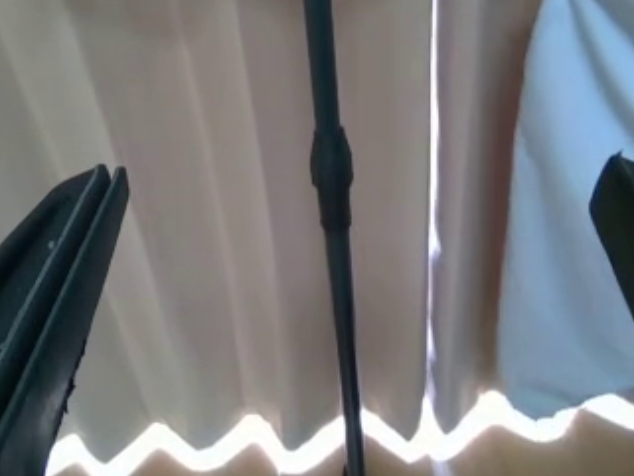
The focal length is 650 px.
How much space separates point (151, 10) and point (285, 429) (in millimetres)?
823

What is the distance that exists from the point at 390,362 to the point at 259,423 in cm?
31.8

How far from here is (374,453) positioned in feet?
4.131

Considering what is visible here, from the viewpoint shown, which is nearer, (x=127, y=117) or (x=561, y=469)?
(x=127, y=117)

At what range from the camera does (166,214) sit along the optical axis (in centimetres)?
90.1

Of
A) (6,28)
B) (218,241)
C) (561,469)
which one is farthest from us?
(561,469)

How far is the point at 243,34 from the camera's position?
0.719 metres

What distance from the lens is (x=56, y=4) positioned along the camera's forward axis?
2.279 feet

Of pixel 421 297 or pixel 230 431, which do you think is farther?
pixel 230 431

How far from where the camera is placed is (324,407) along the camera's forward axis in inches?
48.53

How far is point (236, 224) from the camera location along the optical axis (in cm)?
91.8

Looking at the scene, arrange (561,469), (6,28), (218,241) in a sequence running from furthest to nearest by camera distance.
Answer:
(561,469) → (218,241) → (6,28)

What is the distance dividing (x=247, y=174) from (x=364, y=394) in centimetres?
56.0

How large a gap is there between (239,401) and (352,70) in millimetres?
716

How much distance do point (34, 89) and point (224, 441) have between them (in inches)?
31.32

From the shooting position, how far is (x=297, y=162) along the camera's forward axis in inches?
33.75

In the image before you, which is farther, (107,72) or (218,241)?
(218,241)

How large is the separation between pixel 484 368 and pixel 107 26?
852 millimetres

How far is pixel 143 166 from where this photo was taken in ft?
2.761

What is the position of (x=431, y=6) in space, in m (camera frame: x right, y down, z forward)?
(0.130, -0.260, 0.718)

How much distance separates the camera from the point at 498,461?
1215 mm

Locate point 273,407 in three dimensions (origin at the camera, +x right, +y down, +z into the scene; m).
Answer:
(-0.080, 0.318, 1.225)

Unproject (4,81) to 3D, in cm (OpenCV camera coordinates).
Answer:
(-37.4, -18.8, 76.6)
